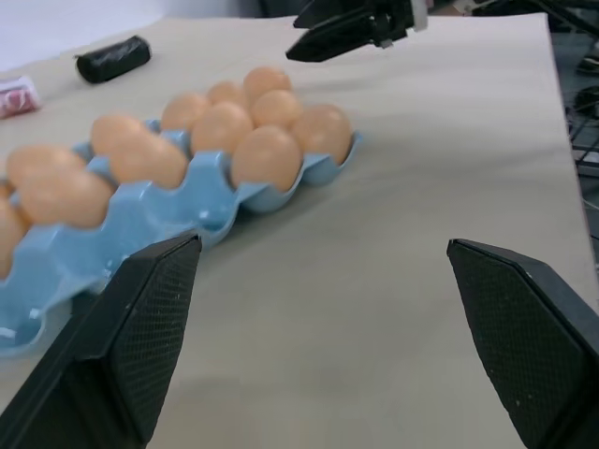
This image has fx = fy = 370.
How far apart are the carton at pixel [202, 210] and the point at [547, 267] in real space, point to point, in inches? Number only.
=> 6.9
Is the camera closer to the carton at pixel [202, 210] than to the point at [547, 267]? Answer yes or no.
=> no
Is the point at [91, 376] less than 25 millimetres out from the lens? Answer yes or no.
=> no
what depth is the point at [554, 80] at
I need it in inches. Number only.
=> 15.2
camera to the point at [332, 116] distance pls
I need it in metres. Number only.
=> 0.243
